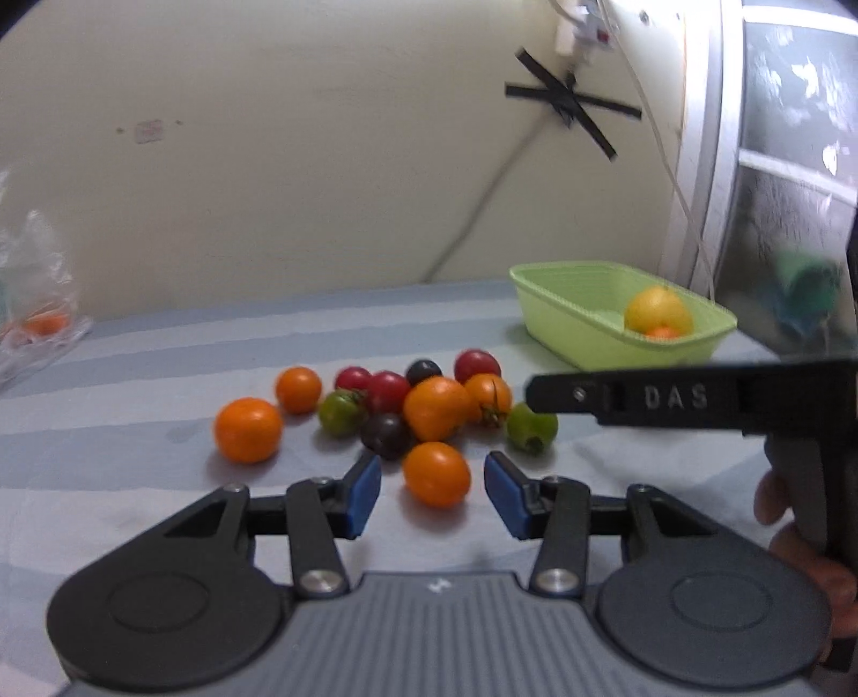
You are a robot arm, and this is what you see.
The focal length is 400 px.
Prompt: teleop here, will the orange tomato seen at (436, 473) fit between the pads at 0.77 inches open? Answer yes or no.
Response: no

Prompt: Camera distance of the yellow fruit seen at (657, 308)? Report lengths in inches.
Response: 11.4 inches

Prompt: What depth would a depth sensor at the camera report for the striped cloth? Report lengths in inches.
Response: 7.7 inches

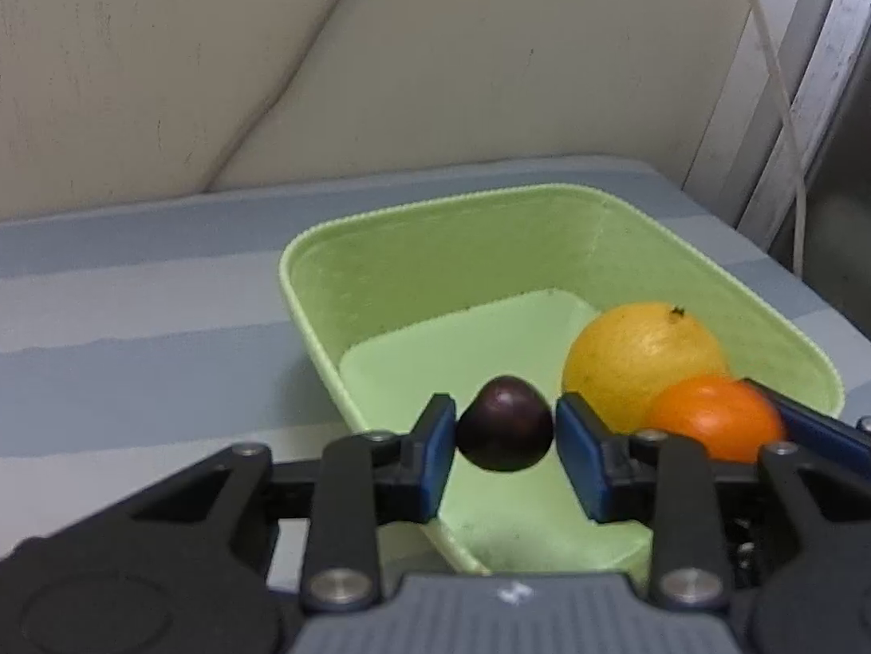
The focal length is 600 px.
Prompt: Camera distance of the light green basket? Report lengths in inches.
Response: 9.9 inches

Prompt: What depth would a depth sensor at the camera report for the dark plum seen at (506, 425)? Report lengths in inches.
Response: 5.4 inches

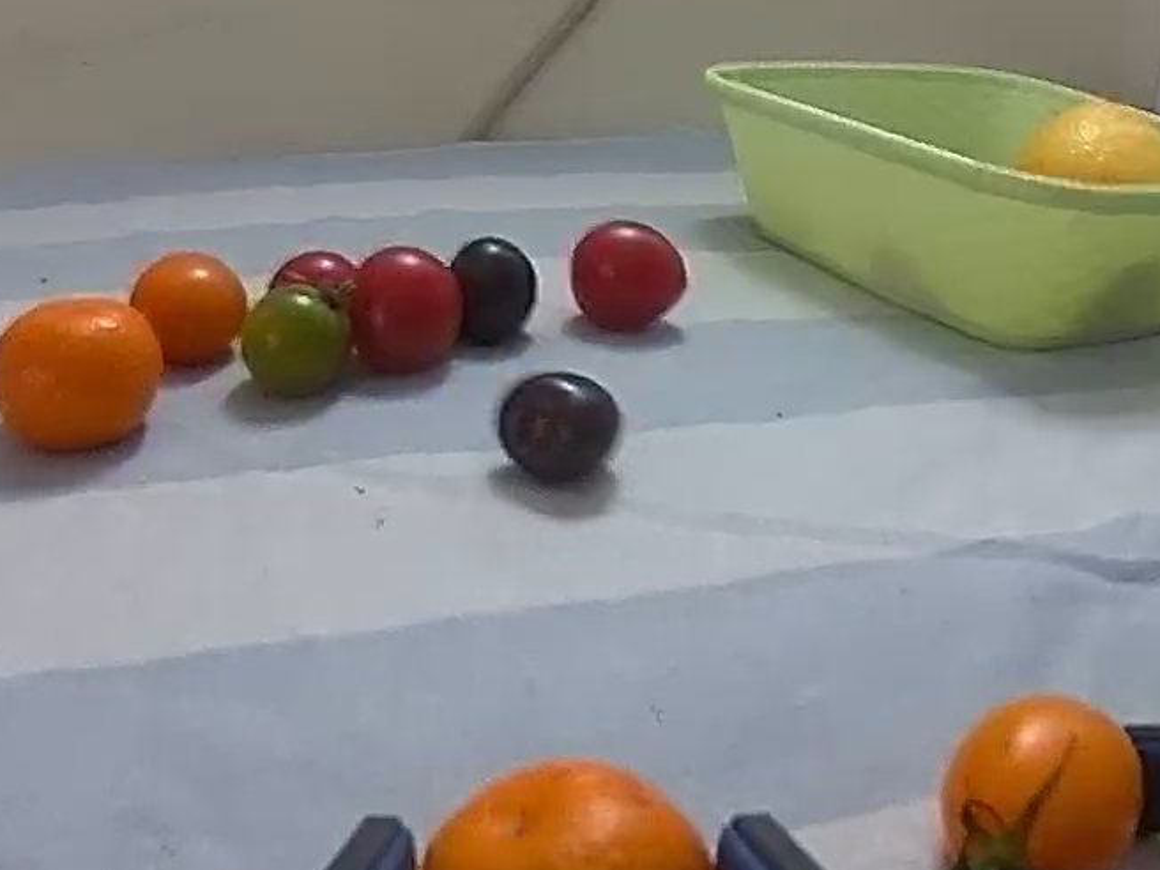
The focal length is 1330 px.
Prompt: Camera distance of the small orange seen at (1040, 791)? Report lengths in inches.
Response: 6.9 inches

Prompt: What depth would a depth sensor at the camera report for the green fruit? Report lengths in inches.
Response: 11.4 inches

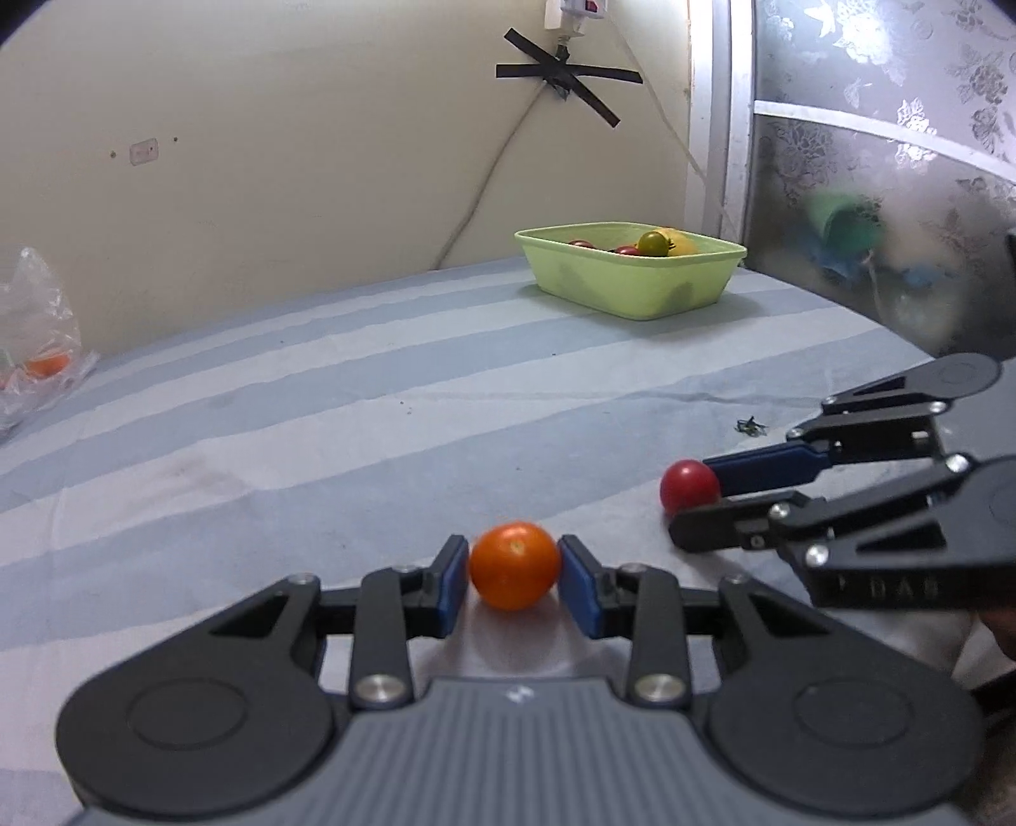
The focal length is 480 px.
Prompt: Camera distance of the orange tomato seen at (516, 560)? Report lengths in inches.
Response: 5.2 inches

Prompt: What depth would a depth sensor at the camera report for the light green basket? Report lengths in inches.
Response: 12.8 inches

